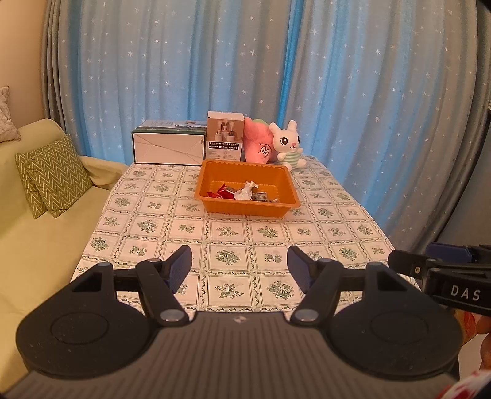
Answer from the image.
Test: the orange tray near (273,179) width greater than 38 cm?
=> No
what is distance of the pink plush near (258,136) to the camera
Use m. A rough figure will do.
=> 0.86 m
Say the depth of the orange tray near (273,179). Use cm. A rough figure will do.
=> 76 cm
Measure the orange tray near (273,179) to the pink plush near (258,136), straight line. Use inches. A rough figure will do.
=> 8 in
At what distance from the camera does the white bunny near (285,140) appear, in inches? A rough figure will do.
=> 33 in
